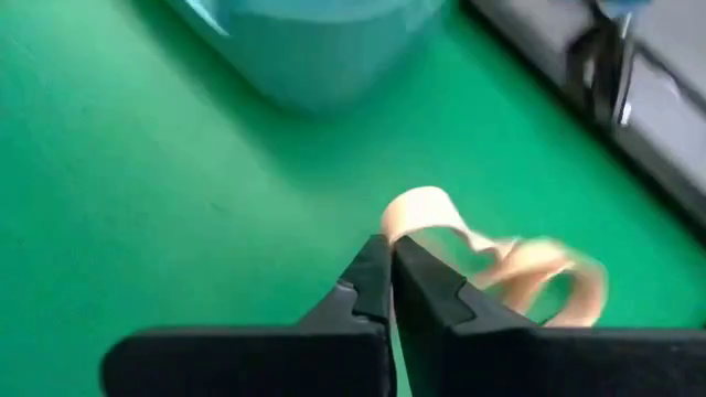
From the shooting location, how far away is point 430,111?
246 millimetres

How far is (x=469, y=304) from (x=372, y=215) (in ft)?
0.525

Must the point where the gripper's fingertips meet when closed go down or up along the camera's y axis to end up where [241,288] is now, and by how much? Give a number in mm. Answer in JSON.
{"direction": "down", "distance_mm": 35}

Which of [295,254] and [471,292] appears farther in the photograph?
[295,254]

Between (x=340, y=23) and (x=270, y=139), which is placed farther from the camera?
(x=270, y=139)

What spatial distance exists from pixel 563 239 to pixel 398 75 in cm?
15.7

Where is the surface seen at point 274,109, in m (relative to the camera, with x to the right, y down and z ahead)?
(-0.051, -0.056, 0.232)

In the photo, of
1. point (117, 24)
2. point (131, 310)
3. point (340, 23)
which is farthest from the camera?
point (117, 24)

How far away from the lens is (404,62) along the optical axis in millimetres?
252

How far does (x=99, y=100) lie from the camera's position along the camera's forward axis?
21.9 centimetres

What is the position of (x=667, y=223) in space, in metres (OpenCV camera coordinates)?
(0.222, 0.019, 0.249)

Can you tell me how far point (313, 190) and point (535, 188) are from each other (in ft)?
0.493

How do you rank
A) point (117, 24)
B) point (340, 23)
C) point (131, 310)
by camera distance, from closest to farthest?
point (340, 23) < point (131, 310) < point (117, 24)

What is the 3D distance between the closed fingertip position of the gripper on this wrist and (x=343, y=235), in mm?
112

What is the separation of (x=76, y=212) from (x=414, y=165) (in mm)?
203

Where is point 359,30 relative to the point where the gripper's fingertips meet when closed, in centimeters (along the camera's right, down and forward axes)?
(-0.7, -9.5, 5.5)

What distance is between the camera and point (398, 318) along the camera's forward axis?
9.4cm

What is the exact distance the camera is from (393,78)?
24.8cm

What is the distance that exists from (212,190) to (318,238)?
0.231ft

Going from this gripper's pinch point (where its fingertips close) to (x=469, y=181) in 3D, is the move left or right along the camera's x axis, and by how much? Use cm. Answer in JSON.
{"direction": "right", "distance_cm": 6.7}

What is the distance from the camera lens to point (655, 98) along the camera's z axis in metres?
0.262

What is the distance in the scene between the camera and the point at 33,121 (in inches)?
8.30

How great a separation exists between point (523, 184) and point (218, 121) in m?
0.205

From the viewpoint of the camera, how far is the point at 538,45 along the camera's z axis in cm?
25.6

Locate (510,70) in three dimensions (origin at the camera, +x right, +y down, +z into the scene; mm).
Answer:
(116, -93, 261)

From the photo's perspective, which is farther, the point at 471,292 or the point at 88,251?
the point at 88,251

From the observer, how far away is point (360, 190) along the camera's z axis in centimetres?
22.7
